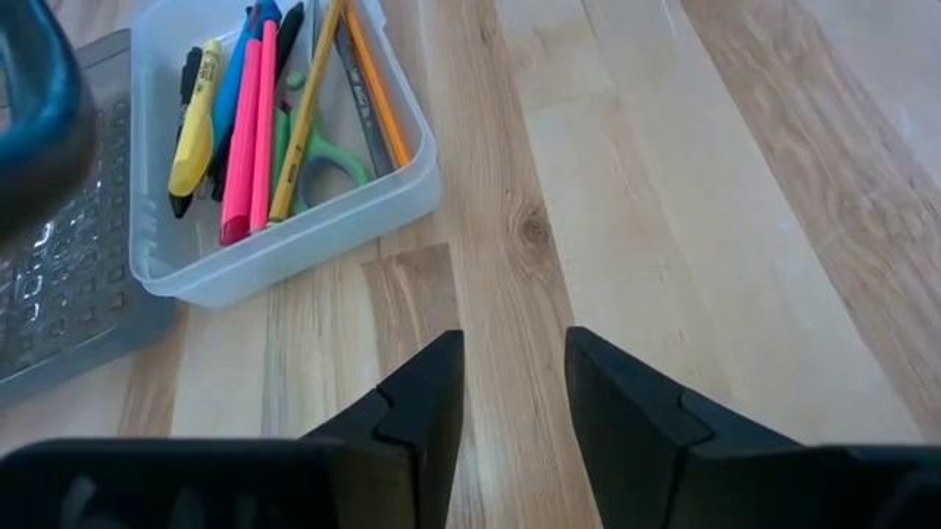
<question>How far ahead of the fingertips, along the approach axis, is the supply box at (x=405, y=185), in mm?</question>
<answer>88</answer>
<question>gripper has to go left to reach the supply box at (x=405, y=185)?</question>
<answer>Yep.</answer>
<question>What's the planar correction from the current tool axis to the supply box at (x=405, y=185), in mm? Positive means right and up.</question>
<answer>-37, 23</answer>
